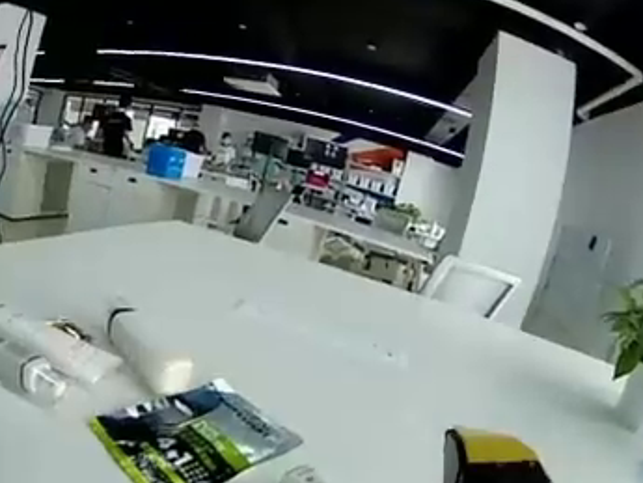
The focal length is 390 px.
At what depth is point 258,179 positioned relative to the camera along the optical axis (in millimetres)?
5392

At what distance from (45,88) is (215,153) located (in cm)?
283.2

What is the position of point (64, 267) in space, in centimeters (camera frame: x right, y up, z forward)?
(-42.3, -4.1, 55.2)

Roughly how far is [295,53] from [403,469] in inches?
193.76

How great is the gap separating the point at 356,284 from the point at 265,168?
14.817 ft

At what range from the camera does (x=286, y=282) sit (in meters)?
0.874

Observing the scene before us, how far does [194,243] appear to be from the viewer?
39.26 inches

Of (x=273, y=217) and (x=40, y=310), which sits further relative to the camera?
(x=273, y=217)

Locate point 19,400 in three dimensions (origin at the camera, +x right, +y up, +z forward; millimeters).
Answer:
(-245, -135, 236)

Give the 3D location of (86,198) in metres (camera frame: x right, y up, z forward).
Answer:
(-1.882, 0.377, 2.771)

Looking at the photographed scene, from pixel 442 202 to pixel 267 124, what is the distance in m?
2.627

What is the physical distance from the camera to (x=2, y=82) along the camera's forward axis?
3.115m

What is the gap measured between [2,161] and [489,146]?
163.21 inches

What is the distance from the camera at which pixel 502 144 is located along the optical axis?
8.169ft

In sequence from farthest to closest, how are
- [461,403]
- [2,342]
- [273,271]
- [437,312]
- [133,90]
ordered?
[133,90], [437,312], [273,271], [461,403], [2,342]

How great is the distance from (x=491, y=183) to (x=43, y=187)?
3.968 m

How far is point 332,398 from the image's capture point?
43.6 cm

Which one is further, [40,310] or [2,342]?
[40,310]

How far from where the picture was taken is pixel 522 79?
2.381 meters

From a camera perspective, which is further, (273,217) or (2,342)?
(273,217)

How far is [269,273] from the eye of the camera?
91.4cm

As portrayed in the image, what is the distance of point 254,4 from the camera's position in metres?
3.382

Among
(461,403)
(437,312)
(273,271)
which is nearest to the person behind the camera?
(461,403)
